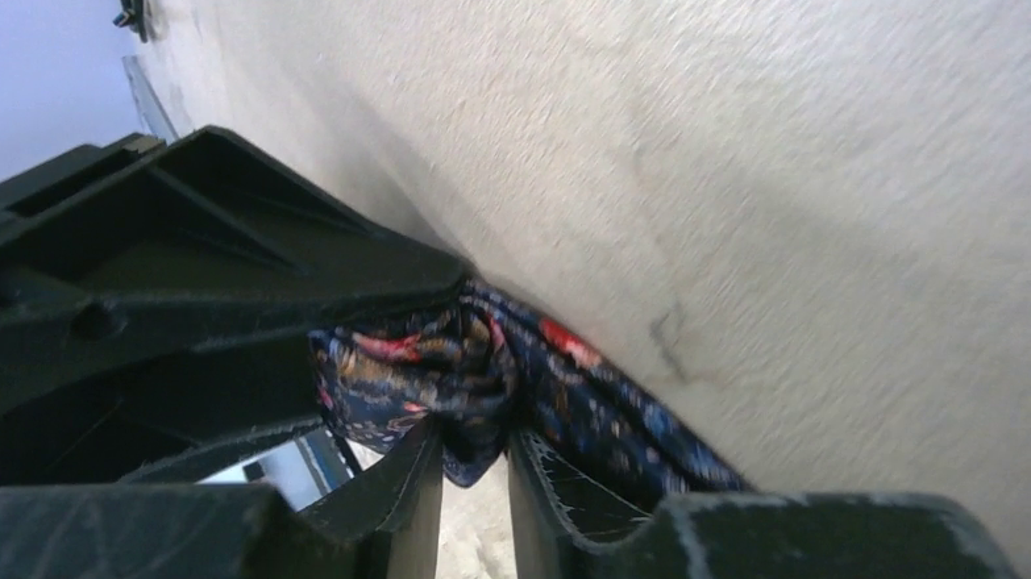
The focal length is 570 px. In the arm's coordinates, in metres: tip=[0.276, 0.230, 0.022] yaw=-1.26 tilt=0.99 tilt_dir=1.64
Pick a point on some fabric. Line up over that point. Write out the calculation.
Fabric: pixel (478, 362)
Spot straight below the gripper: (473, 428)
Error right in the image ≈ 0.000 m
Error up in the image ≈ 0.020 m
Image right, in the arm's axes = (cos(yaw), sin(yaw)) = (cos(-1.26), sin(-1.26)) = (0.306, -0.952)
Image up, in the arm's axes = (-sin(yaw), cos(yaw)) = (0.952, 0.306)
Move = error right × image right + error up × image up = 0.000 × (0.306, -0.952) + 0.020 × (0.952, 0.306) = (0.019, 0.006) m
Target = tip + move = (0.276, 0.230) + (0.019, 0.006) = (0.295, 0.236) m
Distance to move = √(0.019² + 0.006²) = 0.01992 m
Already lined up (within 0.02 m)? 0.01992 < 0.02, so yes
